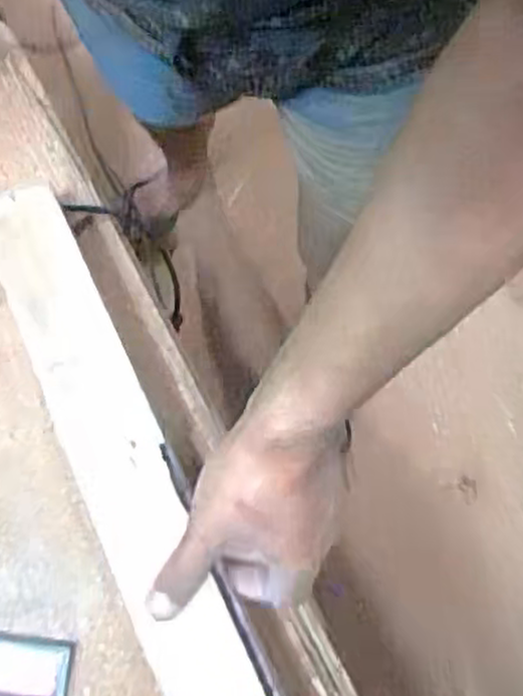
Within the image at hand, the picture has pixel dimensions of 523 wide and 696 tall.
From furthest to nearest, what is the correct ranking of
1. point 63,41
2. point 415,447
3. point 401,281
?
1. point 63,41
2. point 415,447
3. point 401,281

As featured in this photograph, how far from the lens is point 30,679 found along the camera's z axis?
58.4 centimetres

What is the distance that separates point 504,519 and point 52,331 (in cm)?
95.3

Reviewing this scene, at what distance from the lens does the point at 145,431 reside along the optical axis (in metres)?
0.50

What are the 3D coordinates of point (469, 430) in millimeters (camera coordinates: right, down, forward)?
(331, 117, 1290)

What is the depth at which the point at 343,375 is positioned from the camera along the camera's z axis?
366mm

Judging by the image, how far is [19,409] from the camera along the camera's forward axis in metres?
0.63

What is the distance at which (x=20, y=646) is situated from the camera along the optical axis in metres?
0.59

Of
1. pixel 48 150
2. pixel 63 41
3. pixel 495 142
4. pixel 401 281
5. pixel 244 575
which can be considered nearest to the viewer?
pixel 495 142

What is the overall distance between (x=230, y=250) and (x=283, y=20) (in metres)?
0.93

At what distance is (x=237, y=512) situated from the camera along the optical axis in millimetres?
408

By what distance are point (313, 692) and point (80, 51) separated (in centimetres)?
128.5

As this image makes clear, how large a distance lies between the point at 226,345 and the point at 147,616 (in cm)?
84.1

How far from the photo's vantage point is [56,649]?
591 millimetres

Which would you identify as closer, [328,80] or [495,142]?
[495,142]

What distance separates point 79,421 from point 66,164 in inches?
11.92

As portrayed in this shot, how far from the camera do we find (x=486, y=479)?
1.27 metres

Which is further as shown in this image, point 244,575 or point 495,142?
point 244,575

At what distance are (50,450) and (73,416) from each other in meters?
0.14

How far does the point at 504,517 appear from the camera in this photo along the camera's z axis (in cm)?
126.4

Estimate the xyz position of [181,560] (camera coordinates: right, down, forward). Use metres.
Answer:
(-0.047, 0.111, 0.447)

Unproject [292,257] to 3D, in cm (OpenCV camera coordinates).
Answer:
(5.0, -16.4, 128.0)
